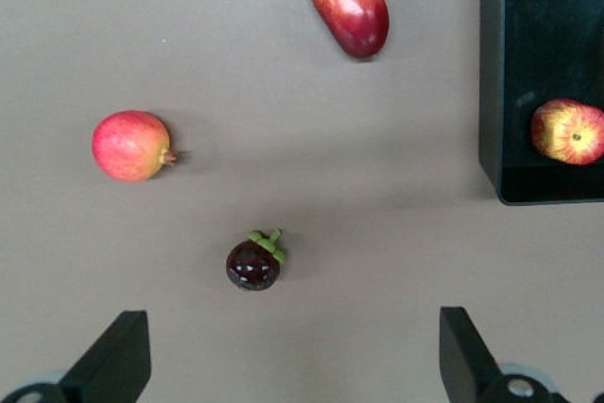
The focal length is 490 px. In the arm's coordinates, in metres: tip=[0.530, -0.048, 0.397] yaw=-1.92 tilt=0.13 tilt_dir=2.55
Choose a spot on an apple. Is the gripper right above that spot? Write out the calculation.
Apple: at (572, 132)
Spot straight below the gripper: (329, 113)
Error right in the image ≈ 0.247 m
Error up in the image ≈ -0.014 m
Image right, in the arm's axes = (cos(yaw), sin(yaw)) = (cos(-1.92), sin(-1.92)) = (-0.342, -0.940)
Image up, in the arm's axes = (-sin(yaw), cos(yaw)) = (0.940, -0.342)
Move = error right × image right + error up × image up = 0.247 × (-0.342, -0.940) + (-0.014) × (0.940, -0.342) = (-0.098, -0.227) m
Goal = tip + move = (0.530, -0.048) + (-0.098, -0.227) = (0.432, -0.275) m
Distance to move = √((-0.098)² + (-0.227)²) = 0.247 m
Lined up (within 0.02 m)? 0.247 ≥ 0.02, so no
